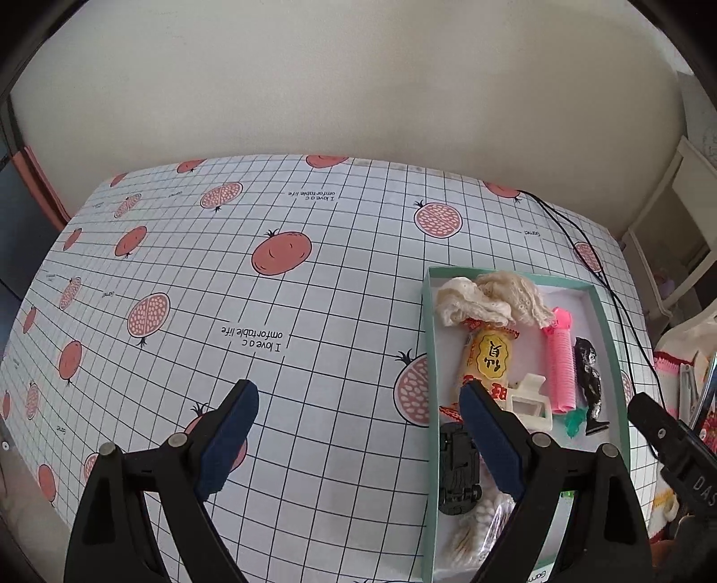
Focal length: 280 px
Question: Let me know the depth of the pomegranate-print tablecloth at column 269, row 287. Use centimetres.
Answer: 28.3 cm.

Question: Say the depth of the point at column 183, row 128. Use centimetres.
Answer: 42.8 cm.

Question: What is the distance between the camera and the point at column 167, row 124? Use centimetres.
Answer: 41.7 cm.

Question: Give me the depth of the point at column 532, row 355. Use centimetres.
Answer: 24.0 cm.

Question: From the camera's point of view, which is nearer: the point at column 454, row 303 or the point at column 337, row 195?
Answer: The point at column 454, row 303.

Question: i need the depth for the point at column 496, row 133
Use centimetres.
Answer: 35.6 cm.

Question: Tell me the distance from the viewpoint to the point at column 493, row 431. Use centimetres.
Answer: 7.7 cm.

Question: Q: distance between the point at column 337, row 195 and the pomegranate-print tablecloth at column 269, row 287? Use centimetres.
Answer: 16.8 cm.

